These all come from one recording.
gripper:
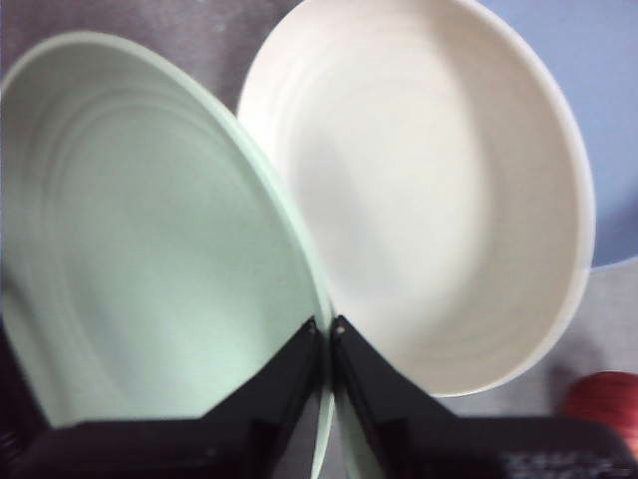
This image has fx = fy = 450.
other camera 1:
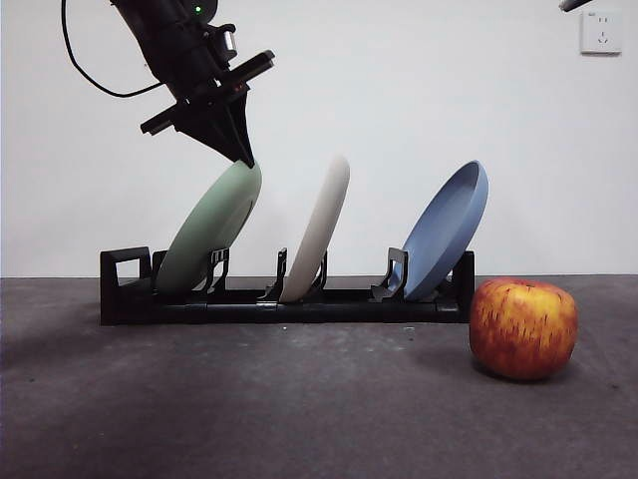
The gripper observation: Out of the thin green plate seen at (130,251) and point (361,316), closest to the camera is the thin green plate seen at (130,251).
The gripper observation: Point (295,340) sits 11 centimetres from the camera.
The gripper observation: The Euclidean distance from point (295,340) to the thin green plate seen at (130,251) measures 11 centimetres.
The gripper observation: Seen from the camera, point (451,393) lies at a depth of 23 centimetres.
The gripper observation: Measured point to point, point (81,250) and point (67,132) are 5 centimetres apart.
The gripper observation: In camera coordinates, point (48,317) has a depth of 22 centimetres.
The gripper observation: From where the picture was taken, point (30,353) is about 22 centimetres away.
